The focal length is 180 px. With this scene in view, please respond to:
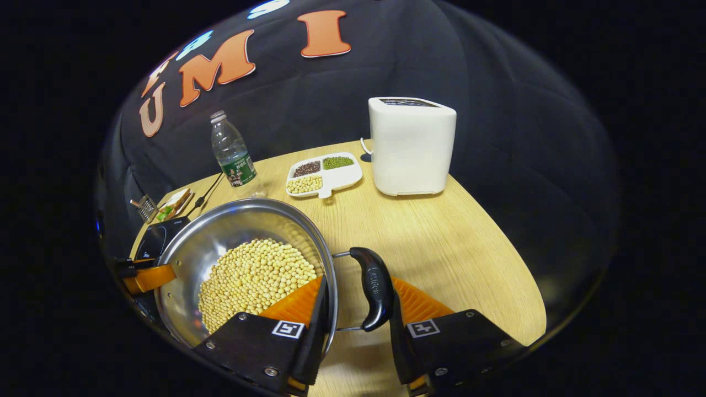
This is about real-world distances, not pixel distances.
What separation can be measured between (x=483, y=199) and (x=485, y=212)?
467 millimetres

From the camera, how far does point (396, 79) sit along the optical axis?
442 millimetres

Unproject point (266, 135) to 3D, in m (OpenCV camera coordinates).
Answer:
(-0.308, -0.269, 0.524)

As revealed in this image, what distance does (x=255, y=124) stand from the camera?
1.598 ft

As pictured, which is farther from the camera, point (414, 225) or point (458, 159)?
point (458, 159)

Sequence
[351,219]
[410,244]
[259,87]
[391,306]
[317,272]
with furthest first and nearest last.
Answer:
1. [259,87]
2. [351,219]
3. [410,244]
4. [317,272]
5. [391,306]

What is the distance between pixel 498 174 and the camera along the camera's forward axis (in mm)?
472

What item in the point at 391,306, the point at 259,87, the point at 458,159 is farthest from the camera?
the point at 458,159

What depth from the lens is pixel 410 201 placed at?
10.53 inches

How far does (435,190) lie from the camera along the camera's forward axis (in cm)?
25.5

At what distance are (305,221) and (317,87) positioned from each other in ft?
1.75

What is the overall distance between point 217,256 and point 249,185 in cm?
15.7

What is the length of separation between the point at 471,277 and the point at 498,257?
55 mm

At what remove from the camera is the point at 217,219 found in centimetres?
19.7

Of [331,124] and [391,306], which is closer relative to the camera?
[391,306]

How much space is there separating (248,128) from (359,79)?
42.5cm

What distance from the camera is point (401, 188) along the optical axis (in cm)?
25.9

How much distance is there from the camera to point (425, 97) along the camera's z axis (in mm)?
474

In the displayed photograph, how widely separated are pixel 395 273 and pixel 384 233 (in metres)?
0.07

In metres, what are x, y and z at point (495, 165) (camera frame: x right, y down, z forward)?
(0.510, -0.151, 0.470)

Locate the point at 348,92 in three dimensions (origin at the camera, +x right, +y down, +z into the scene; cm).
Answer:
(-1.6, -41.0, 47.3)

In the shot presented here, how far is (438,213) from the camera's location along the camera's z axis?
0.785 ft

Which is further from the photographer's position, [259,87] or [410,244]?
[259,87]
